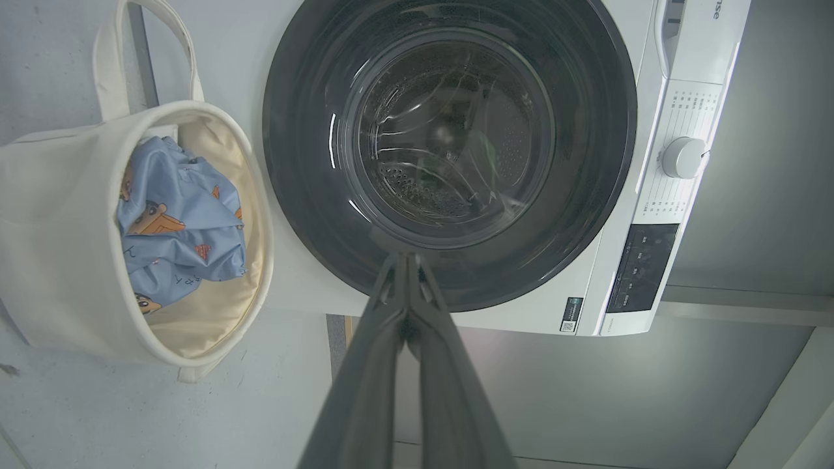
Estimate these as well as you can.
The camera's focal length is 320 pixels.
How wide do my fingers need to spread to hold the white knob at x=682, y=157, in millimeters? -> 51mm, roughly.
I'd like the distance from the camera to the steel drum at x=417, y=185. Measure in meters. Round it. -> Close to 0.50m.
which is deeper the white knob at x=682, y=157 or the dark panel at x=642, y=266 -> The more distant is the dark panel.
